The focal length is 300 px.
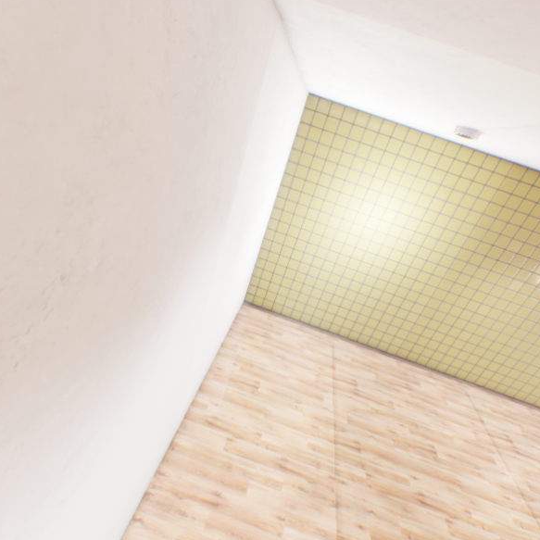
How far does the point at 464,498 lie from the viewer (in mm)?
4225

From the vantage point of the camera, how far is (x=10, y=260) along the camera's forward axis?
2.16ft

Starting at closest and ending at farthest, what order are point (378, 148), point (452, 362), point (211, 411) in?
point (211, 411) < point (378, 148) < point (452, 362)

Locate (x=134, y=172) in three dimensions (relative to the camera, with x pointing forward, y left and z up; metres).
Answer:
(0.98, 0.45, 0.32)

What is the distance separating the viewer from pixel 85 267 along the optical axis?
3.00 ft

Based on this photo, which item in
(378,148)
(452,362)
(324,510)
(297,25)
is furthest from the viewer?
(452,362)

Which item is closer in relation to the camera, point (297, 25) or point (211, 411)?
point (297, 25)

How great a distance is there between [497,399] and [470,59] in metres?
7.41

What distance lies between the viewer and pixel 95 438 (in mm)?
1463

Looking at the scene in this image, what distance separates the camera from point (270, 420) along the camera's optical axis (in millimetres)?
4400

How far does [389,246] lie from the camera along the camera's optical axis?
5809 mm

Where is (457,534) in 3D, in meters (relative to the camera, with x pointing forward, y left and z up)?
(3.78, -2.35, -3.31)

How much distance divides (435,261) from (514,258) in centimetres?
137

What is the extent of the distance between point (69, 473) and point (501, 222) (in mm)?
6665

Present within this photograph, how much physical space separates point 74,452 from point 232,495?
281cm

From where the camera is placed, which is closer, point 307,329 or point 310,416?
point 310,416

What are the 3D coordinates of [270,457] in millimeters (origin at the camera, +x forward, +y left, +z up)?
(3949, -18, -2428)

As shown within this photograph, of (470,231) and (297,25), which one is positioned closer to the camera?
(297,25)

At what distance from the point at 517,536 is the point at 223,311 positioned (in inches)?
193

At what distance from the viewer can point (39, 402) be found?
940 mm

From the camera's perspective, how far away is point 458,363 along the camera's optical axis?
658 centimetres

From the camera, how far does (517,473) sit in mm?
4873

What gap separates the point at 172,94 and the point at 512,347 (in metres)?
7.86
